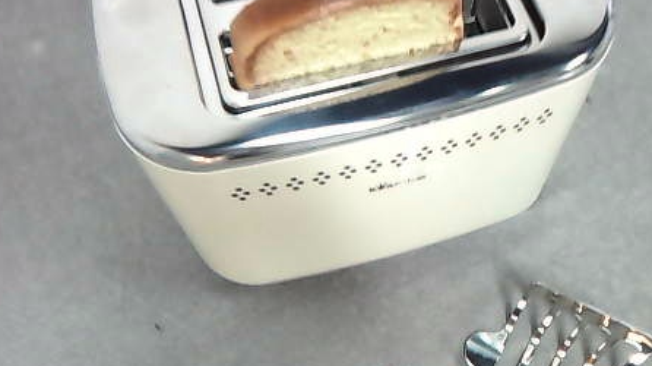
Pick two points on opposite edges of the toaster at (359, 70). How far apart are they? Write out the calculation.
Physical size ~ 23.6 cm
Endpoints: (114, 120), (610, 20)
Size in pixels = sqrt((610 - 114)**2 + (120 - 20)**2) = 506 px
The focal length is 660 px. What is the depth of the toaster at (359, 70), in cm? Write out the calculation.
Distance from the camera = focal length * physical size / size in pixels = 660 * 23.6 / 506 = 30.8 cm
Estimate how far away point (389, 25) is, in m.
0.294
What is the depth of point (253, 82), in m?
0.300
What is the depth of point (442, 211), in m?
0.401
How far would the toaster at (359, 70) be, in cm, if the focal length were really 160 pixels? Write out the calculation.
Distance from the camera = focal length * physical size / size in pixels = 160 * 23.6 / 506 = 7.5 cm
